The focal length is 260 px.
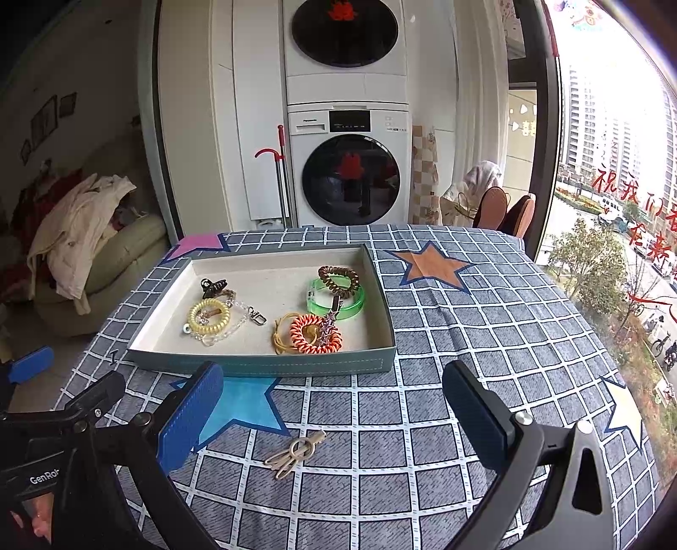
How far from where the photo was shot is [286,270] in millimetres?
395

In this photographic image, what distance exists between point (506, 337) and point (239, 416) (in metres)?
0.300

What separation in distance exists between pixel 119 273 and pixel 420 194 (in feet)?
4.894

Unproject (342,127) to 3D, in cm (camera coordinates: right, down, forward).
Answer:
(5.1, -76.1, 105.9)

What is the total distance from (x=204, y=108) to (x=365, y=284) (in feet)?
3.186

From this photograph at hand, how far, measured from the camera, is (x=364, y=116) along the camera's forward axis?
1.026 metres

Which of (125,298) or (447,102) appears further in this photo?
(447,102)

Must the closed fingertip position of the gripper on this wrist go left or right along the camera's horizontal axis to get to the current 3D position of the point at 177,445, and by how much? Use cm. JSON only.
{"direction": "left", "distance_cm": 4.9}

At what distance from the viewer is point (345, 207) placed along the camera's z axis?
128.9 cm

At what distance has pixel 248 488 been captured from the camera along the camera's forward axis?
0.481 ft

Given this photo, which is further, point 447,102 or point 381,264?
point 447,102

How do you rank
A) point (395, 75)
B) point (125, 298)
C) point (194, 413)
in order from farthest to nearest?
point (395, 75) > point (125, 298) > point (194, 413)

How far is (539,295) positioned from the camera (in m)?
0.312

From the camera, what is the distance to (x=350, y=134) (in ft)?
3.537

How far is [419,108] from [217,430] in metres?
1.537

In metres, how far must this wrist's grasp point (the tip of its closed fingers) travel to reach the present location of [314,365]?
0.103

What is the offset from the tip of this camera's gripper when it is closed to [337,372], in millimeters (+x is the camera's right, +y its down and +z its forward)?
(5, 40, 104)

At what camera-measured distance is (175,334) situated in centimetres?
28.5

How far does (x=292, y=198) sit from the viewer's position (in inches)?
49.91

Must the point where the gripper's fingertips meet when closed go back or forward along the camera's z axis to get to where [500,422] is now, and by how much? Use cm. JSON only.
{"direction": "back", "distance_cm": 7.0}

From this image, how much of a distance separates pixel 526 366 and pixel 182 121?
4.089 feet

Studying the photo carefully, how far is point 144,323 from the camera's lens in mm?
259

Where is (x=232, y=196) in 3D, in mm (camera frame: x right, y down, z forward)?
(-447, -419, 1075)

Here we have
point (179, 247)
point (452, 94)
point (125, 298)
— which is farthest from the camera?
point (452, 94)

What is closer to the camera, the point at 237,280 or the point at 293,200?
the point at 237,280

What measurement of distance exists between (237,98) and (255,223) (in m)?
0.708

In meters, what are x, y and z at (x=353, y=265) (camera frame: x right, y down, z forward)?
(0.034, -0.037, 0.399)
